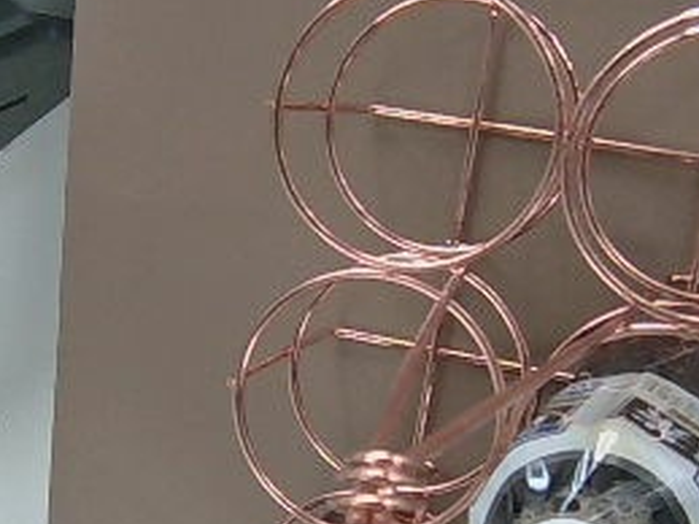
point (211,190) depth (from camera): 0.51 m
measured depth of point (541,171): 0.48 m
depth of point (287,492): 0.51 m
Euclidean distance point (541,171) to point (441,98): 0.05 m
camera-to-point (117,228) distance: 0.52 m
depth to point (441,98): 0.49 m
